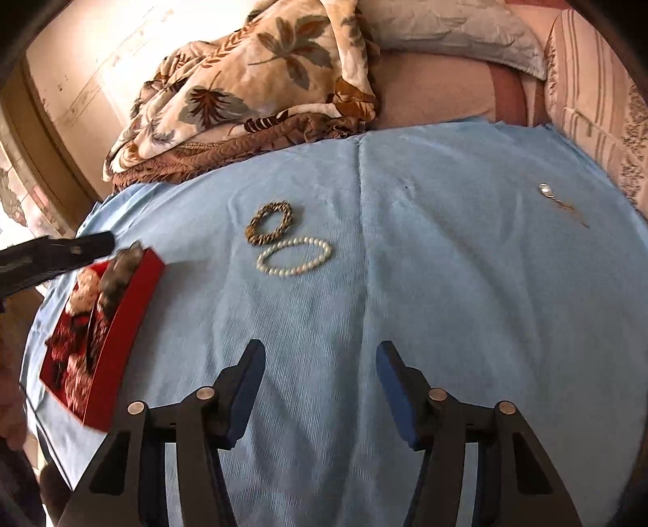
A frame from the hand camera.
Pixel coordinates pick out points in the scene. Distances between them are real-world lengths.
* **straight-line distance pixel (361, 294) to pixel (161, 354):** 199 mm
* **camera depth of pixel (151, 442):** 53 mm
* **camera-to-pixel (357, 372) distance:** 155 mm
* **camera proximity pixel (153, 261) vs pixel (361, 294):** pixel (361, 294)
